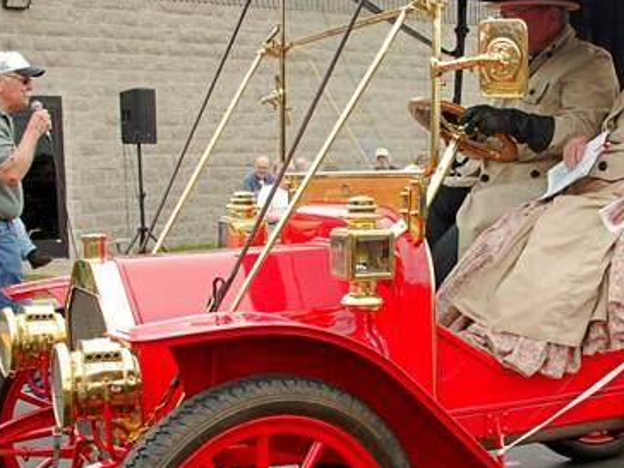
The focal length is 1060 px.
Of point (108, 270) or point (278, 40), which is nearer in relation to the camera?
point (108, 270)

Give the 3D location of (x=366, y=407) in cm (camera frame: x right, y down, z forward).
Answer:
(14, 44, 265)

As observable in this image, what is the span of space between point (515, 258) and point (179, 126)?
41.0ft

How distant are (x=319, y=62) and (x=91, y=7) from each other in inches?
457

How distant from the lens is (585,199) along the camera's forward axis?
3450 millimetres

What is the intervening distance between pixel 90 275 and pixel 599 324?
1607mm

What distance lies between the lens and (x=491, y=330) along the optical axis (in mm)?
3333

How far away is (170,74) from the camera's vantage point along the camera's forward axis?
1552 centimetres

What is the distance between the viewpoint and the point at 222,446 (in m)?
2.51

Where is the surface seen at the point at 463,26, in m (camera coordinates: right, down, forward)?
(0.67, -0.90, 4.65)

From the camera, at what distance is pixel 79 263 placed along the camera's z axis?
11.3 ft

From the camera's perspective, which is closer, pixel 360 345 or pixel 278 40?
pixel 360 345

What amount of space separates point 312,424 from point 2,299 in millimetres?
3609

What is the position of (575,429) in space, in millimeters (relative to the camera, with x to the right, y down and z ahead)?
(879, 653, 3440)

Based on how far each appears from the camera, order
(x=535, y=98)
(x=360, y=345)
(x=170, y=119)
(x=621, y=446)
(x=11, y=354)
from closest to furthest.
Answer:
1. (x=360, y=345)
2. (x=11, y=354)
3. (x=535, y=98)
4. (x=621, y=446)
5. (x=170, y=119)

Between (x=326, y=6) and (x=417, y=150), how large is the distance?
662 mm

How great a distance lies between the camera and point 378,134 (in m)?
3.81

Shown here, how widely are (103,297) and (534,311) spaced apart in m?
1.30

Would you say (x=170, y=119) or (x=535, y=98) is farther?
(x=170, y=119)

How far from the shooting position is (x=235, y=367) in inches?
108

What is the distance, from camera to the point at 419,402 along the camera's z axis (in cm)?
266

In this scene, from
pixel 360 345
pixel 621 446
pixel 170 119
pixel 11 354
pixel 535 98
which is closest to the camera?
pixel 360 345

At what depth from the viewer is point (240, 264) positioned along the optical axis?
3001 millimetres
